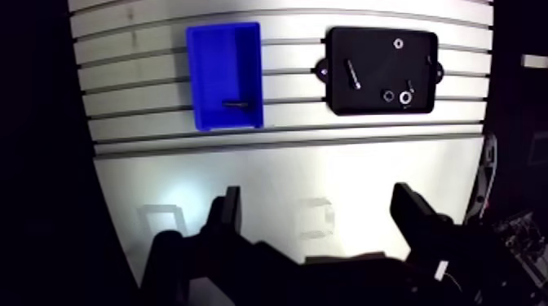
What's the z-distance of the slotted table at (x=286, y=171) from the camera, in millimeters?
About 559 millimeters
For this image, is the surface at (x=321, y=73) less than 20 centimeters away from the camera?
No
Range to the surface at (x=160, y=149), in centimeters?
About 55.0 centimeters
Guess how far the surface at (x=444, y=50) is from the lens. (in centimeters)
About 48.1 centimeters
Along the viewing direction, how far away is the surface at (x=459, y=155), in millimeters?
About 556 millimeters
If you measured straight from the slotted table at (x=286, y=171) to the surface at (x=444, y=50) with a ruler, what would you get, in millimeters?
About 373 millimeters
